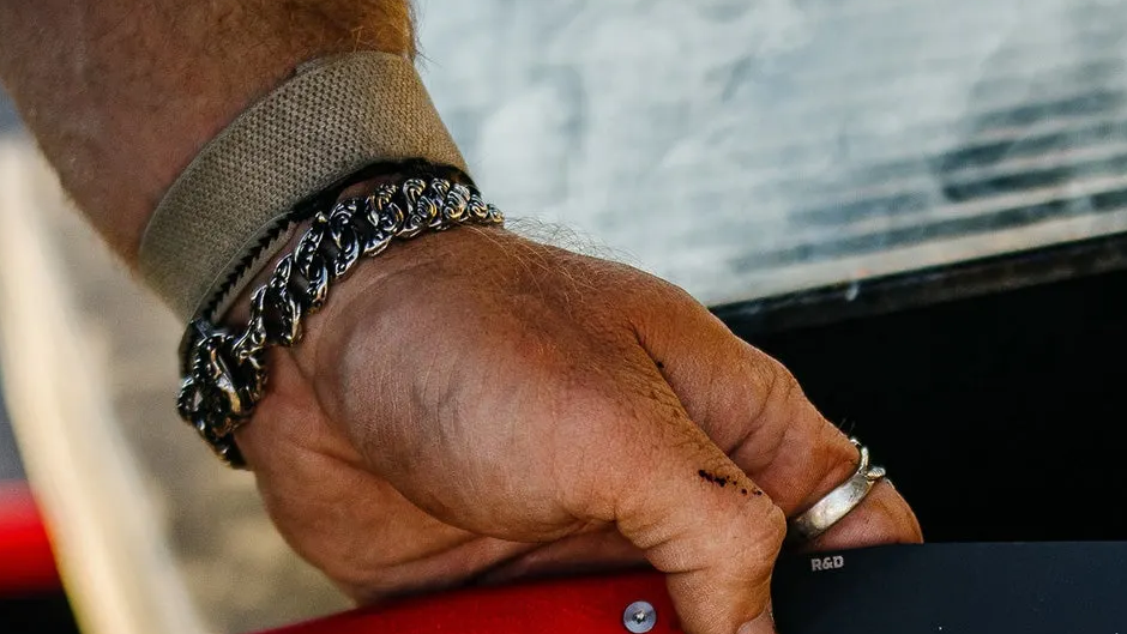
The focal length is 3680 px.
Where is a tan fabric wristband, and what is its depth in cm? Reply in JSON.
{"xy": [285, 167], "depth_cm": 72.0}
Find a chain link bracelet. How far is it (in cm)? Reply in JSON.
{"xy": [305, 291], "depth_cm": 71.6}
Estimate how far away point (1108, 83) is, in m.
0.817
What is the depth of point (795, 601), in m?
0.703
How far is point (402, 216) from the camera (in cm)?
70.8
